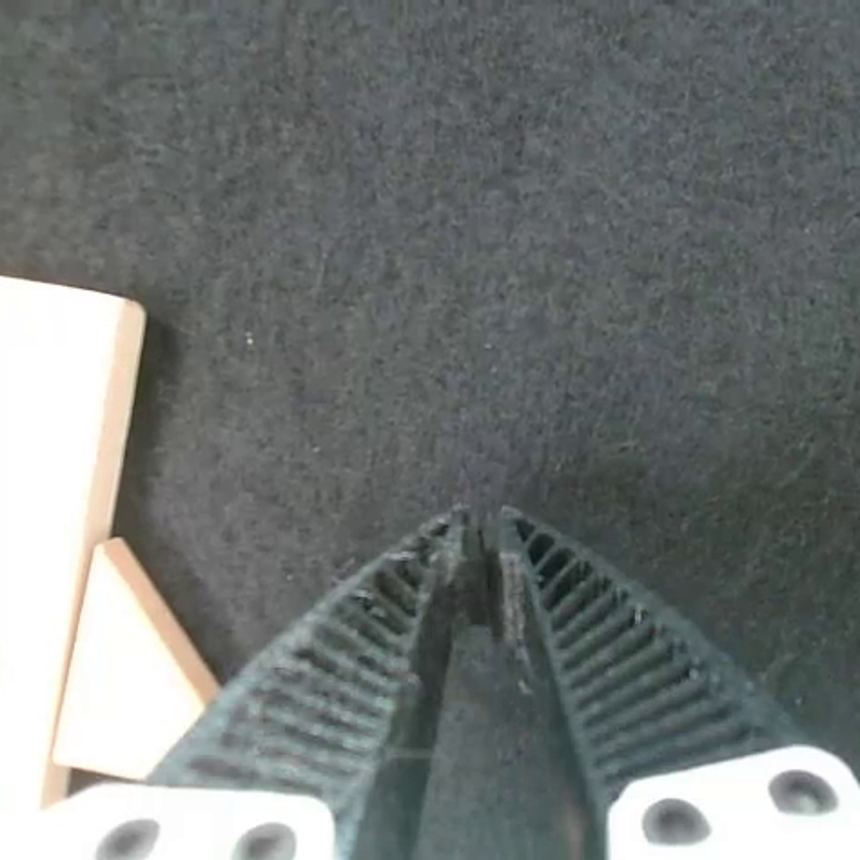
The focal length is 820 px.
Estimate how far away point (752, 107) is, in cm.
14.0
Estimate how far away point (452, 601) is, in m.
0.114
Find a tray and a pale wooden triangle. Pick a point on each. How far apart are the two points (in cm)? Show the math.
Tray: pixel (46, 454), depth ~ 13.0 cm
Pale wooden triangle: pixel (126, 670), depth ~ 13.0 cm
Difference across the image ~ 3.6 cm
Depth difference = 13.0 - 13.0 = 0.0 cm
Distance = sqrt(difference across the image**2 + depth difference**2) = sqrt(3.6**2 + 0.0**2) = 3.6 cm
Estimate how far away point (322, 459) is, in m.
0.137
